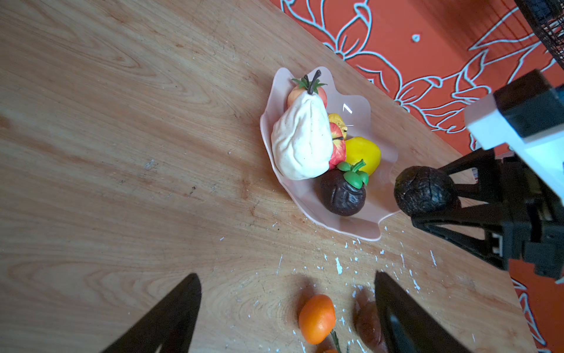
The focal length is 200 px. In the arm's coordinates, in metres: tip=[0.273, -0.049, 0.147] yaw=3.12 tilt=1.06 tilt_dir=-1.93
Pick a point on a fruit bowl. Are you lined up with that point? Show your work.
Fruit bowl: pixel (359, 224)
Going straight down, the gripper lands at: (218, 284)
Offset right in the image ≈ 0.158 m
Offset up in the image ≈ 0.062 m
Image right, in the arm's axes = (cos(yaw), sin(yaw)) = (cos(3.12), sin(3.12)) = (-1.000, 0.022)
Image up, in the arm's axes = (-sin(yaw), cos(yaw)) = (-0.022, -1.000)
Move = offset right * image right + offset up * image up = 0.158 * (-1.000, 0.022) + 0.062 * (-0.022, -1.000) = (-0.159, -0.059) m
Goal = tip + move = (0.273, -0.049) + (-0.159, -0.059) = (0.114, -0.108) m
Distance to move = sqrt((-0.159)^2 + (-0.059)^2) = 0.170 m
Lined up (within 0.02 m)? 0.170 >= 0.02, so no
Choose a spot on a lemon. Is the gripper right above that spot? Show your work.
Lemon: pixel (363, 148)
Going straight down, the gripper lands at: (218, 284)
Offset right in the image ≈ 0.168 m
Offset up in the image ≈ 0.163 m
Image right, in the arm's axes = (cos(yaw), sin(yaw)) = (cos(3.12), sin(3.12)) = (-1.000, 0.022)
Image up, in the arm's axes = (-sin(yaw), cos(yaw)) = (-0.022, -1.000)
Move = offset right * image right + offset up * image up = 0.168 * (-1.000, 0.022) + 0.163 * (-0.022, -1.000) = (-0.172, -0.159) m
Goal = tip + move = (0.273, -0.049) + (-0.172, -0.159) = (0.101, -0.208) m
Distance to move = sqrt((-0.172)^2 + (-0.159)^2) = 0.234 m
Lined up (within 0.02 m)? 0.234 >= 0.02, so no
